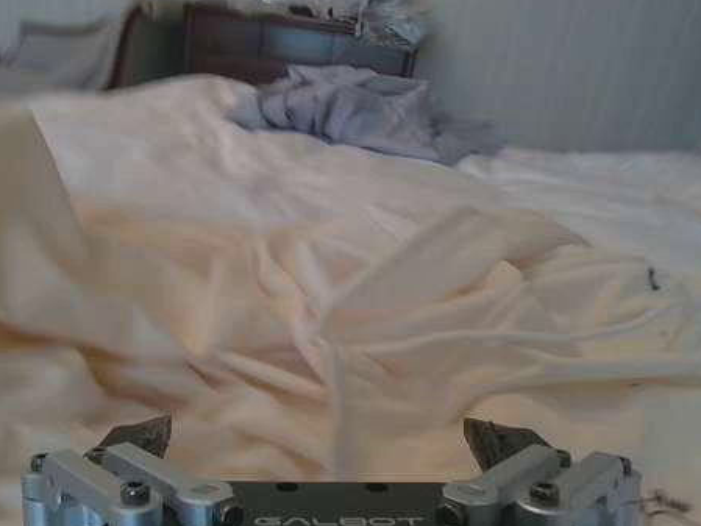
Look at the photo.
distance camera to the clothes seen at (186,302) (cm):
31
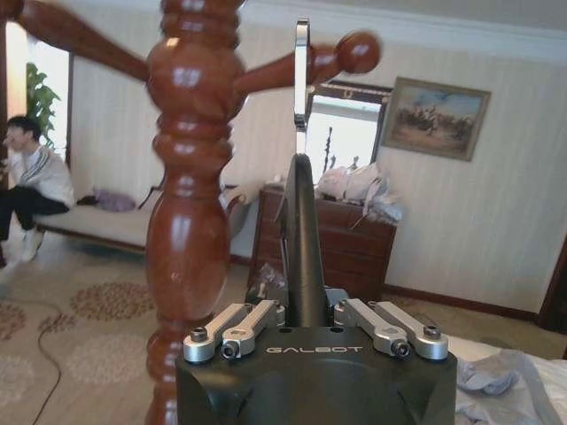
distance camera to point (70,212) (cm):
306
